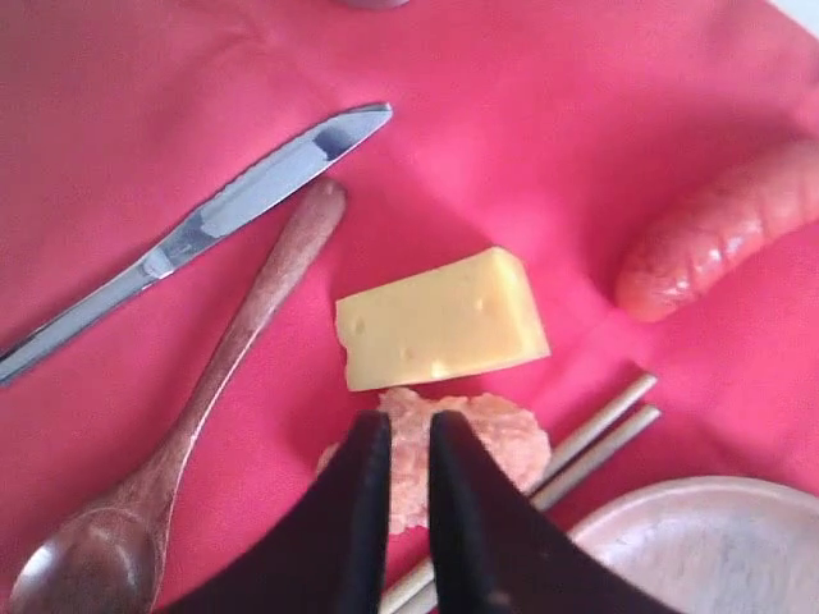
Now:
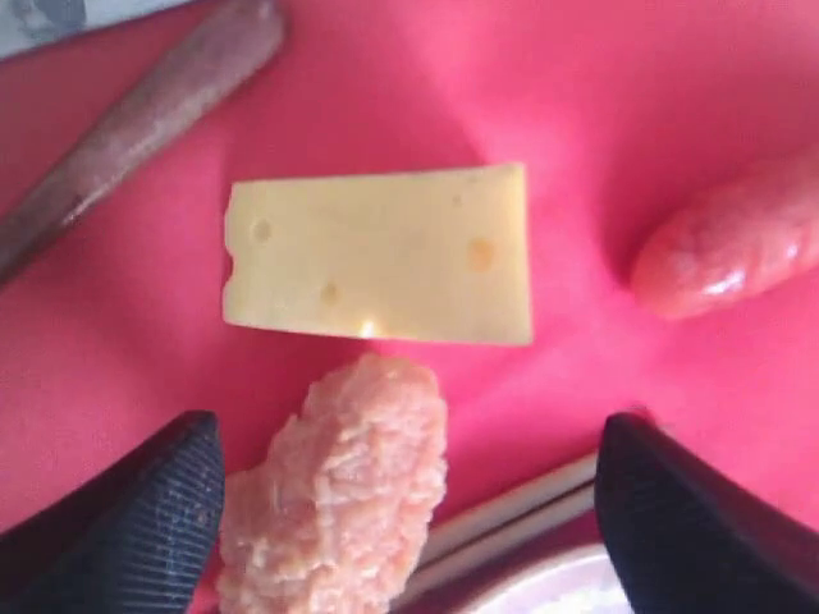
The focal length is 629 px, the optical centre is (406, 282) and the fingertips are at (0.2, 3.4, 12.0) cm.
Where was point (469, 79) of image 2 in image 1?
[467, 194]
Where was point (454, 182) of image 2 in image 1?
[463, 267]
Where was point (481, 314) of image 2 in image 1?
[501, 345]
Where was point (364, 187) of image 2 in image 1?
[412, 283]
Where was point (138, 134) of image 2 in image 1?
[275, 286]
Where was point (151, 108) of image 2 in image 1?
[279, 267]
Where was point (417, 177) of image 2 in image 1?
[441, 269]
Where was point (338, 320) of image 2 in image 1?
[417, 370]
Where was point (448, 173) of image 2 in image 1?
[458, 262]
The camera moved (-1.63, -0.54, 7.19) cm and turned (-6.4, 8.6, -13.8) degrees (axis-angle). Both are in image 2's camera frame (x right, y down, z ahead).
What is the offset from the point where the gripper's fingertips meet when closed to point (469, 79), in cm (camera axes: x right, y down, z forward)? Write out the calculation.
In image 1: (467, 194)
Lens distortion: small
Without the rotation = (467, 194) rotated by (6.4, -8.6, 13.8) degrees = (402, 128)
Disparity in x = 402 - 469 = -67 px
Pixels from centre = 402 - 406 = -4 px
Depth = (focal length * move right - pixels from centre * move ahead) / disparity = (629 * (-1.63) - (-4) * 7.19) / (-67) = (-1025.27 - (-28.76)) / (-67) = -996.51 / (-67) = 14.9 cm
Right of the camera = (x - centre x) * depth / focal length = (469 - 406) * 14.9 / 629 = 1.5 cm
Down from the camera = (y - centre y) * depth / focal length = (79 - 282) * 14.9 / 629 = -4.8 cm
Offset = (right, down, depth) - fingertips = (1.5, -4.8, 14.9) - (0.2, 3.4, 12.0) = (1.3, -8.2, 2.9) cm
Between the fingers? no
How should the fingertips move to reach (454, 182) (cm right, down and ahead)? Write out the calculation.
In image 1: (463, 267)
Lens distortion: small
Without the rotation = (463, 267) rotated by (6.4, -8.6, 13.8) degrees = (380, 200)
Disparity in x = 380 - 454 = -74 px
Pixels from centre = 380 - 406 = -26 px
Depth = (focal length * move right - pixels from centre * move ahead) / disparity = (629 * (-1.63) - (-26) * 7.19) / (-74) = (-1025.27 - (-186.94)) / (-74) = -838.33 / (-74) = 11.3 cm
Right of the camera = (x - centre x) * depth / focal length = (454 - 406) * 11.3 / 629 = 0.9 cm
Down from the camera = (y - centre y) * depth / focal length = (182 - 282) * 11.3 / 629 = -1.8 cm
Offset = (right, down, depth) - fingertips = (0.9, -1.8, 11.3) - (0.2, 3.4, 12.0) = (0.7, -5.2, -0.7) cm
Between the fingers? no
